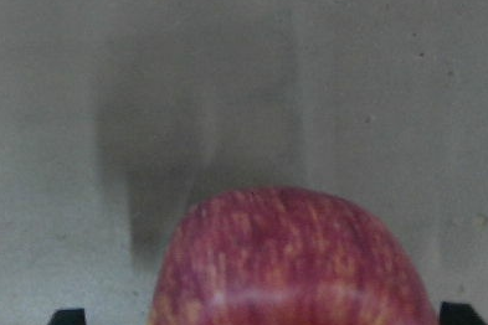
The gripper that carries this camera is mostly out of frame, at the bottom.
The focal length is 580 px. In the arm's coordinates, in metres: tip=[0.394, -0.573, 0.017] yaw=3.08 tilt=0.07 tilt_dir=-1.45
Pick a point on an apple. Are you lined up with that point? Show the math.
Apple: at (292, 305)
Where the gripper would land: (258, 312)
Offset right in the picture ≈ 0.003 m
Offset up in the picture ≈ 0.025 m
Picture right, in the arm's axes = (cos(yaw), sin(yaw)) = (cos(3.08), sin(3.08)) = (-0.998, 0.062)
Picture up, in the arm's axes = (-sin(yaw), cos(yaw)) = (-0.062, -0.998)
Move = offset right * picture right + offset up * picture up = 0.003 * (-0.998, 0.062) + 0.025 * (-0.062, -0.998) = (-0.005, -0.025) m
New position = tip + move = (0.394, -0.573) + (-0.005, -0.025) = (0.389, -0.598) m
Length of the move = sqrt((-0.005)^2 + (-0.025)^2) = 0.025 m
Lined up (within 0.02 m)? 0.025 >= 0.02, so no
